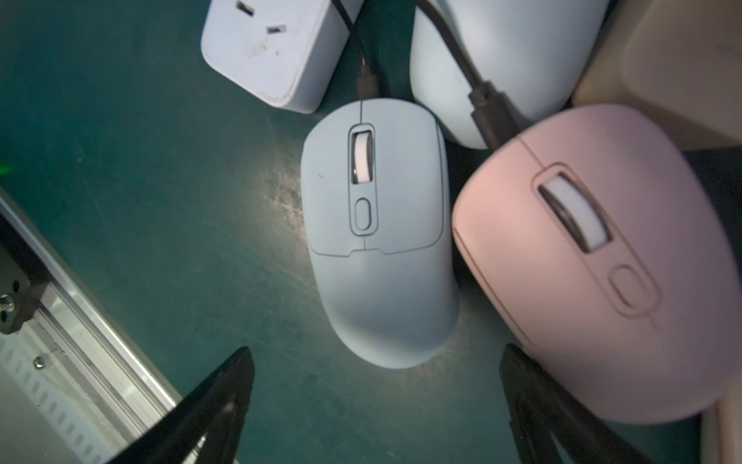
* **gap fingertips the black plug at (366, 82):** 10 centimetres.
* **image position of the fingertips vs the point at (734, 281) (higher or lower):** Lower.
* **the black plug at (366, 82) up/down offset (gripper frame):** 9 centimetres up.
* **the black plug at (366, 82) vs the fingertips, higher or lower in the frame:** Higher.
